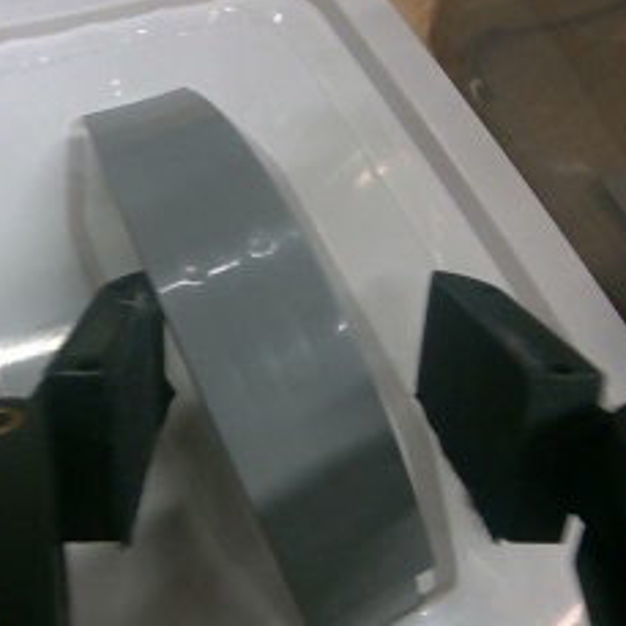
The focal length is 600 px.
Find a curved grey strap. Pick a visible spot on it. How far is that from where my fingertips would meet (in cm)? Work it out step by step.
Where the fingertips would meet: pixel (291, 337), depth ≈ 11.4 cm
Curved grey strap: pixel (266, 345), depth ≈ 9.6 cm
Forward = object depth − fingertip depth = 9.6 − 11.4 = -1.8 cm
Right of the fingertips ≈ -0.5 cm
Down from the fingertips ≈ 0.0 cm
Straight-line distance = √(forward² + right² + down²) = √((-1.8)² + (-0.5)² + 0.0²) = 1.9 cm
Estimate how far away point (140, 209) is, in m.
0.102
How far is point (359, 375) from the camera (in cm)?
9.7
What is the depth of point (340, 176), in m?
0.160
